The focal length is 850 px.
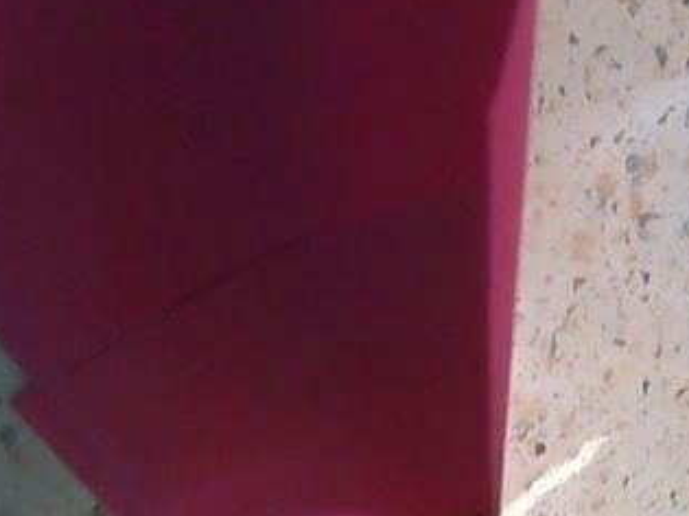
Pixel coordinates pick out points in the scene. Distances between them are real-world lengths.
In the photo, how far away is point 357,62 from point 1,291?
0.143ft

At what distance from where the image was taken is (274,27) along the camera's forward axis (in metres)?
0.092

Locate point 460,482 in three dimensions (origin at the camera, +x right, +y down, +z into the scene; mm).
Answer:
(16, 31, 118)

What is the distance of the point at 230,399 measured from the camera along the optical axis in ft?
0.329

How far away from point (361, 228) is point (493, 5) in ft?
0.105

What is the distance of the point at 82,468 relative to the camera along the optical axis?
96mm

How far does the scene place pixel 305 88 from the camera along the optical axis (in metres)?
0.095

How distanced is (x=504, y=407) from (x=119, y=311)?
56mm

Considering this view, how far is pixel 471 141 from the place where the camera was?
10.7cm

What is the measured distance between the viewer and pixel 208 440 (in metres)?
0.100

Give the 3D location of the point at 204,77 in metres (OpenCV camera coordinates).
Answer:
(-0.014, -0.018, 0.090)

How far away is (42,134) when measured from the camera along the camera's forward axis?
8.5cm

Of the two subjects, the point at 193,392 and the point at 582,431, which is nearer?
the point at 193,392

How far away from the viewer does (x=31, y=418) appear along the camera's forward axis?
0.303ft

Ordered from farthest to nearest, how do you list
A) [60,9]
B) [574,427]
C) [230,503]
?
[574,427] → [230,503] → [60,9]

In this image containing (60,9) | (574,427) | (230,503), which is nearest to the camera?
(60,9)

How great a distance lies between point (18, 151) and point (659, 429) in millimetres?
106

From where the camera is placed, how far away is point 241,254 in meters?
0.097

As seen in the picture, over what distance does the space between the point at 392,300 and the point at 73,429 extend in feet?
0.126

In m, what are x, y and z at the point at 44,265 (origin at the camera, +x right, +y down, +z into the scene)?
(-0.029, 0.001, 0.088)

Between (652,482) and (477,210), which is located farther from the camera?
(652,482)

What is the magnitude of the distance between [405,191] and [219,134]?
2.4 centimetres
